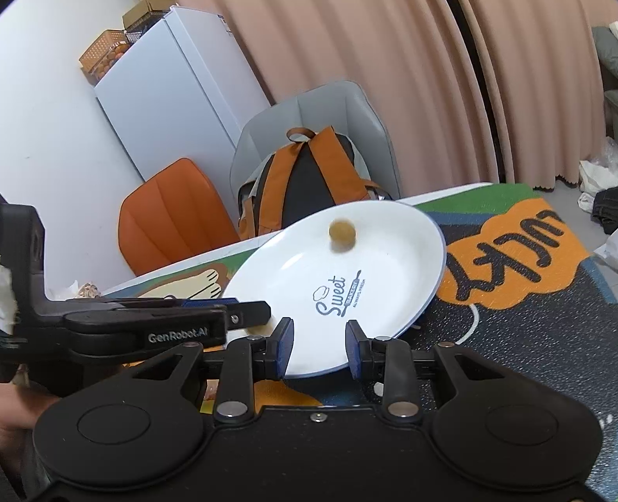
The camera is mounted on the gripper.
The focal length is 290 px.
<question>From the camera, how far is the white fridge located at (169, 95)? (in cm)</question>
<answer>~88.1 centimeters</answer>
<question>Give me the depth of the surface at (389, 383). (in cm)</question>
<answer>~6.9 centimeters</answer>
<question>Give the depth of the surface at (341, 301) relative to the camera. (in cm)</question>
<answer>~24.7 centimeters</answer>
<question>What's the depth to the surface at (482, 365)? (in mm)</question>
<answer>~70 millimeters</answer>
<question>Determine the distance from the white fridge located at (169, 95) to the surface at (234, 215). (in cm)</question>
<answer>~53.5 centimeters</answer>
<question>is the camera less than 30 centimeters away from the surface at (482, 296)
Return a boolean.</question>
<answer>True</answer>
